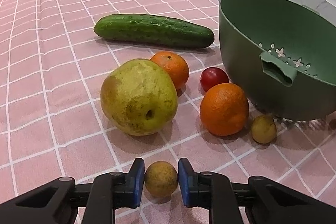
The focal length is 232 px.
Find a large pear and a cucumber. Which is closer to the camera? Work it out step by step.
Large pear: at (139, 97), depth ~ 16.5 cm
Cucumber: at (154, 30), depth ~ 28.2 cm
Depths: 16.5 < 28.2
Closer: large pear
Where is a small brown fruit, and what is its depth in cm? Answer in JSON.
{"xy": [161, 178], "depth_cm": 14.0}
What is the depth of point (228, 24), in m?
0.19
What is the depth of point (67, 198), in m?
0.08
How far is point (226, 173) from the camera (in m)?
0.19
